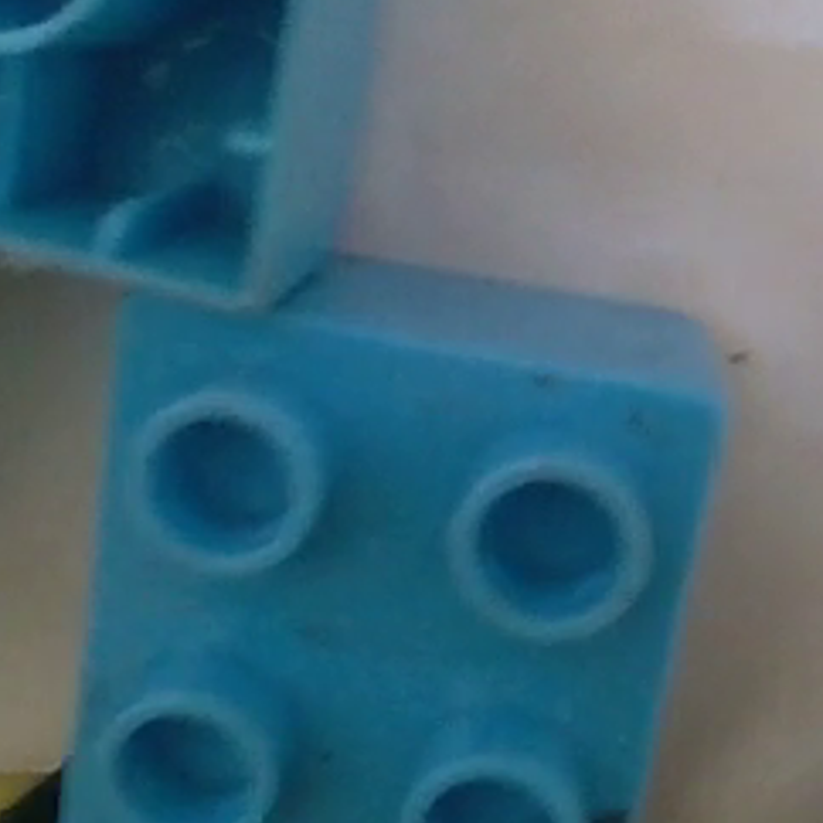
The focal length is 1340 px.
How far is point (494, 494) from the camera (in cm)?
6.7
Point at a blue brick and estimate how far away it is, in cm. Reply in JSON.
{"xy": [406, 508], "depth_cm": 7.1}
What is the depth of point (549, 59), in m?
0.08
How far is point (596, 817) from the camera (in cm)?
7.5
